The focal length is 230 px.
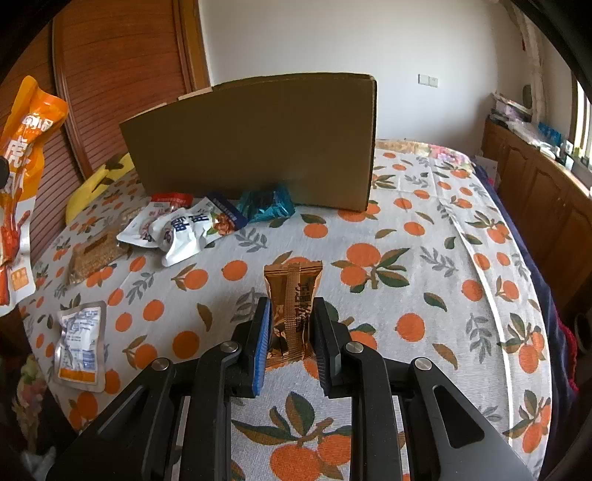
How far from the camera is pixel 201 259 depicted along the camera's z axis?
0.18 metres

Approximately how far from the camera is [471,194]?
0.739 ft

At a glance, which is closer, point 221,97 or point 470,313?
point 470,313

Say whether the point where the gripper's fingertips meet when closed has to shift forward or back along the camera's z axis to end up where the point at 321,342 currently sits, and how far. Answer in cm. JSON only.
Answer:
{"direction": "back", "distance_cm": 4.6}

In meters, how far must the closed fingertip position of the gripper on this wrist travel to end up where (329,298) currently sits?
0.03

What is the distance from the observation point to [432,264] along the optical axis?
6.12 inches

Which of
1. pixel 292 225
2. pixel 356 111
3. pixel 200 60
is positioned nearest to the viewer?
pixel 356 111

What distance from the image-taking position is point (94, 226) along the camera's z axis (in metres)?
0.26

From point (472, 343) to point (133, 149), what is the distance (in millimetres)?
399

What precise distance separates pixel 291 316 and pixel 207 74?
2.38 metres

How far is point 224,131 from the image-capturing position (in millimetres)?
187

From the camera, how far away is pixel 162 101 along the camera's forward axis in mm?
796

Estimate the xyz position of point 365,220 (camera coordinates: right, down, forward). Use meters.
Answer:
(0.069, -0.022, 0.202)

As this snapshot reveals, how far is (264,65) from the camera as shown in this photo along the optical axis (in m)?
1.54

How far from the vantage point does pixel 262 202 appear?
212 millimetres

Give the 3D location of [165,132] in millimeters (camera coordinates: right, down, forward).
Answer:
(-136, -122, 200)

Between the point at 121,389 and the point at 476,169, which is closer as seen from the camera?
the point at 121,389

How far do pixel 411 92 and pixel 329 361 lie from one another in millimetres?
2052

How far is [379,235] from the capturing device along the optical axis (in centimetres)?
18.6

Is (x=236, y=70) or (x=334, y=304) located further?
(x=236, y=70)

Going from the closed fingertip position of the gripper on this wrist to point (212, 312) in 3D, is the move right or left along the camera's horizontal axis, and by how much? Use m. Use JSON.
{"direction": "left", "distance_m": 0.055}

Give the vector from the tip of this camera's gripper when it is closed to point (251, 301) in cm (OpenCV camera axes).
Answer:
(-2.7, 0.2, 2.1)

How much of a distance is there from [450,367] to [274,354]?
106mm

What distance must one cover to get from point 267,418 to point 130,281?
0.17m

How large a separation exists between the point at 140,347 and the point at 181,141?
20.0cm

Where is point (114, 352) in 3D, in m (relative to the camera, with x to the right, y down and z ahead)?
(-0.132, 0.081, 0.119)

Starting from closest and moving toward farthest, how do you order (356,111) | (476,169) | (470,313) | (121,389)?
(121,389)
(470,313)
(356,111)
(476,169)
